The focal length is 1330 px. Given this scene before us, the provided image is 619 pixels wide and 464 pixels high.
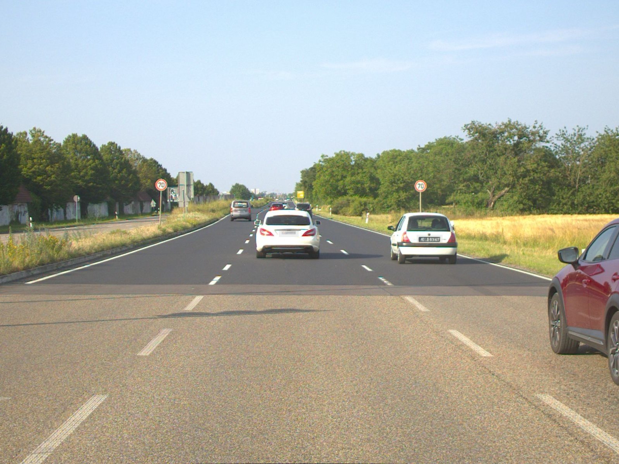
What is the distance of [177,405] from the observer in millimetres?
10531

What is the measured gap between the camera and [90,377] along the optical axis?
1208cm

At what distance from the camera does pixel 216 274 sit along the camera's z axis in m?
29.3

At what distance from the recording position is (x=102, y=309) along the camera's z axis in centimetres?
1965

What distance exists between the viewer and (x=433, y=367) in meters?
13.0

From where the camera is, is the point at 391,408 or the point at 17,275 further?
the point at 17,275

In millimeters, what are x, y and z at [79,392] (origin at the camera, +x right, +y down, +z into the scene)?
(-1917, 1328, 11025)

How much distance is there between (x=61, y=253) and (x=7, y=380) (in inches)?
853

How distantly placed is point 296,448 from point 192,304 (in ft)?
40.9

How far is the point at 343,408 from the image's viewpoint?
33.9 feet

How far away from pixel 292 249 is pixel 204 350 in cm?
2309

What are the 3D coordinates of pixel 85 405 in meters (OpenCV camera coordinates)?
(-1.75, 1.35, 10.32)

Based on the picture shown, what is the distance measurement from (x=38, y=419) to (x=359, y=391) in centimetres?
287

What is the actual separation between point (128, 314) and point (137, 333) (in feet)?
8.81

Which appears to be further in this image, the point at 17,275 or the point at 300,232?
the point at 300,232

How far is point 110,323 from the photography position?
57.1 feet

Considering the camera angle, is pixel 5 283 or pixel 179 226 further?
pixel 179 226

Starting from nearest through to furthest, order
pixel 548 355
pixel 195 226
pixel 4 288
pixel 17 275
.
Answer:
pixel 548 355 → pixel 4 288 → pixel 17 275 → pixel 195 226

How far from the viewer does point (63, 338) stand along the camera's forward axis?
15.5 metres

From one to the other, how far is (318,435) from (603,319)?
449cm

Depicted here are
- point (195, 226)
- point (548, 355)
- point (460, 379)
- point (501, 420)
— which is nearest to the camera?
point (501, 420)

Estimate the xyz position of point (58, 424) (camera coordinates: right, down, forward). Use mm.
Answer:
(-1777, 1355, 9358)

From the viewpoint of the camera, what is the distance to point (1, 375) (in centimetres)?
1209
